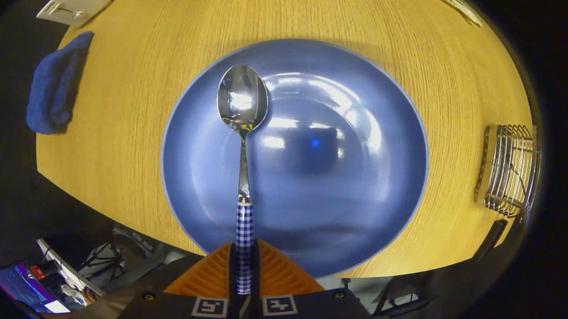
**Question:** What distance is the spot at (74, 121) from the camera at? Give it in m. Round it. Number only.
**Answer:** 0.18

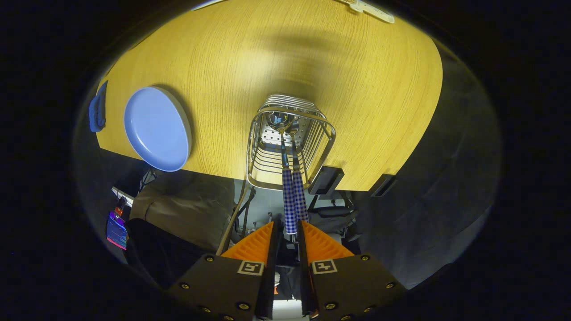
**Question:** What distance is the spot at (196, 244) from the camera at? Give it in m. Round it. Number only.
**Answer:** 0.26

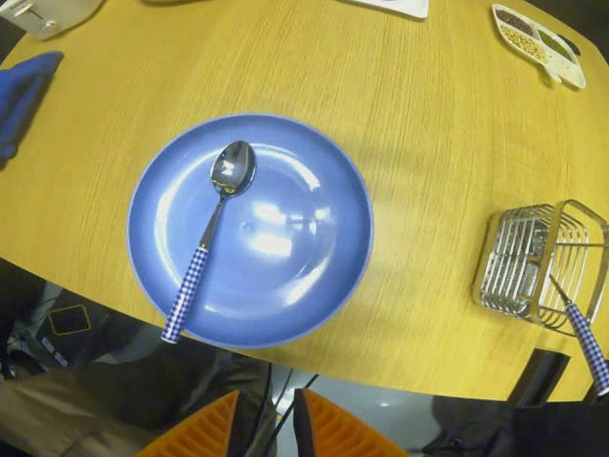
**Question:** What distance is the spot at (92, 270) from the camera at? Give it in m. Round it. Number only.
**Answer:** 0.27

